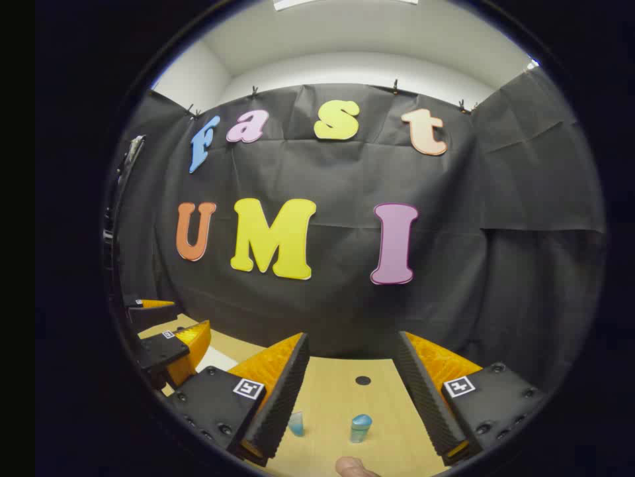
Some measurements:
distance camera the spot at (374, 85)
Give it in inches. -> About 29.9 inches.
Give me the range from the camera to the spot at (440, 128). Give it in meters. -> That's 0.713 meters.
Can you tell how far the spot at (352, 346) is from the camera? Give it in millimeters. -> The depth is 708 millimeters.
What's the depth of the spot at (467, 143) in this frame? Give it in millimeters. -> It's roughly 687 millimeters from the lens.
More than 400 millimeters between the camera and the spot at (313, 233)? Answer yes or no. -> yes
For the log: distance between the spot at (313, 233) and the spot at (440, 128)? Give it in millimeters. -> Looks like 794 millimeters.
